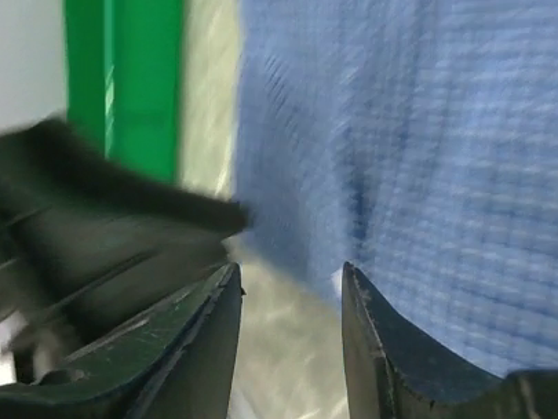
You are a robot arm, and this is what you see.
The camera depth at the blue shirt at (504, 119) is 17.5 centimetres.
In camera coordinates, the green tray at (126, 24) has a depth of 44.0 centimetres.
From the lens, pixel (364, 400) is about 7.9 centimetres away.
A string stretched from the green tray at (126, 24) to pixel (451, 407) would measure 45.2 centimetres.
Pixel (451, 407) has a depth from the camera of 4.1 centimetres.
The depth of pixel (98, 141) minus the depth of pixel (105, 247) comes out to 46.9 centimetres.
distance from the blue shirt at (504, 119) to pixel (364, 400) is roughly 12.8 centimetres
